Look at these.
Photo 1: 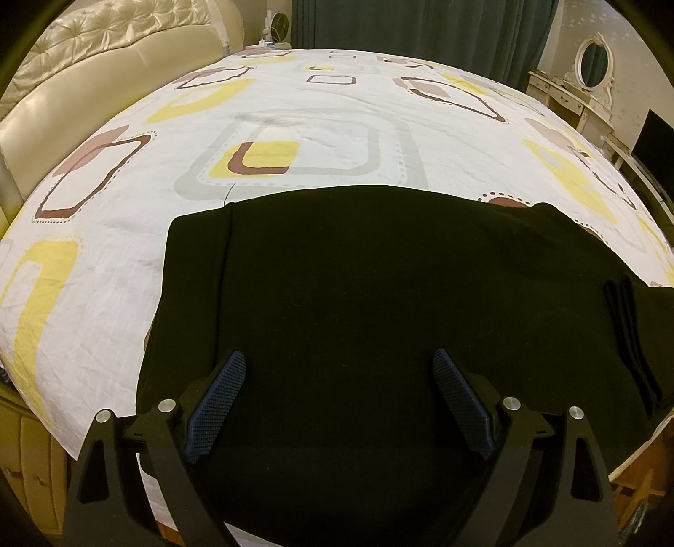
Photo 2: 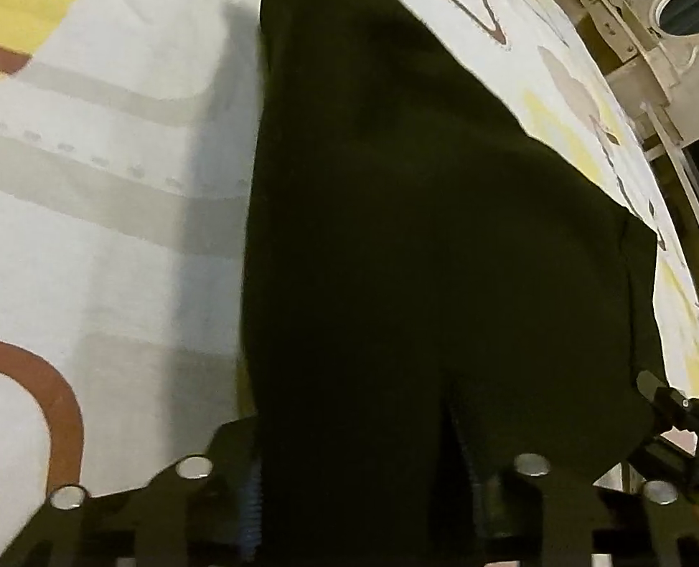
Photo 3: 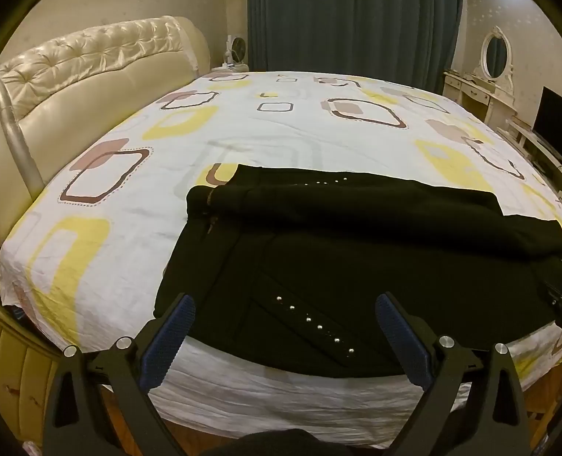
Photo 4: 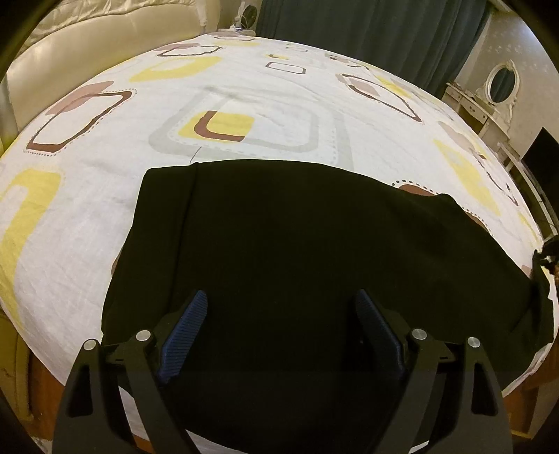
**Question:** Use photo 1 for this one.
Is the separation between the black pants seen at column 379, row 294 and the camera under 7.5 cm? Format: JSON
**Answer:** {"result": false}

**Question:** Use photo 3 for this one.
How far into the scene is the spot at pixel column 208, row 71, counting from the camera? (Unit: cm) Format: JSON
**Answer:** {"result_cm": 137.2}

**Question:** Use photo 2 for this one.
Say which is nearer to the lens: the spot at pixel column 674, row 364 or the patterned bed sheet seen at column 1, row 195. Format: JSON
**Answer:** {"result": "patterned bed sheet seen at column 1, row 195"}

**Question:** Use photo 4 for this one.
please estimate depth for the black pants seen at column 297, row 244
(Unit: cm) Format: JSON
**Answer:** {"result_cm": 13.3}

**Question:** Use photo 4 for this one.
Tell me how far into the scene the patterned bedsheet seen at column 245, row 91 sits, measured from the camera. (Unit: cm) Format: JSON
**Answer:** {"result_cm": 30.7}

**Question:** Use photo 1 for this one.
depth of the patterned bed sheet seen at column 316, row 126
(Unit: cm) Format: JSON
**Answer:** {"result_cm": 27.8}

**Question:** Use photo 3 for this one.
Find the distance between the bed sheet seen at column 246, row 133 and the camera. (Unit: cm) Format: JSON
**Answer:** {"result_cm": 48.8}

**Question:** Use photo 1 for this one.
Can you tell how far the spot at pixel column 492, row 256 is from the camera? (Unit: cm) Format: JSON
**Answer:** {"result_cm": 13.9}

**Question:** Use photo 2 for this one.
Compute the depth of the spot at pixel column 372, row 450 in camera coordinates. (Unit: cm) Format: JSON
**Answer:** {"result_cm": 9.2}

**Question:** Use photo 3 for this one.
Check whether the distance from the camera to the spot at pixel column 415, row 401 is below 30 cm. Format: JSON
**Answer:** {"result": true}

